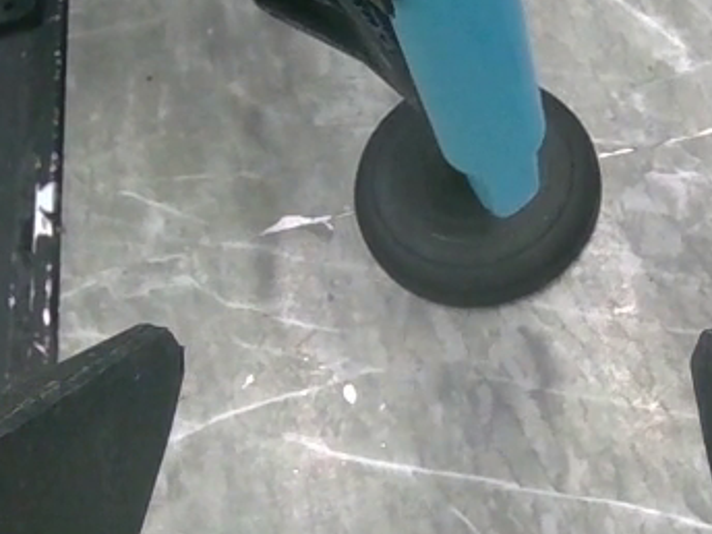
[request] Please determine how far apart pixel (369, 315) and pixel (673, 125) are. Measure in m. A rough figure will do.
[reply] 0.16 m
[request] Can you tell if pixel (572, 297) is closer to the camera than pixel (110, 131)? Reply YES or NO.
[reply] YES
[request] I need to know: is pixel (673, 125) over 0.9 m from the camera? Reply YES or NO.
[reply] NO
[request] Could you tell me how far apart pixel (110, 131) and pixel (572, 297) really are? Measure in m. A rough figure will do.
[reply] 0.25 m
[request] Checking: how far is pixel (617, 172) from my camera right now? Measure in m. A rough figure will do.
[reply] 0.39 m
[request] Let me know the depth of pixel (369, 315). Measure in m. A rough figure will do.
[reply] 0.40 m
[request] What's the range from the camera to pixel (44, 524)? Measure in m. A rough figure will do.
[reply] 0.11 m
[request] How far would I have to move to get from pixel (650, 435) to pixel (617, 172) in a straight line? Measure in m. A rough figure will do.
[reply] 0.12 m
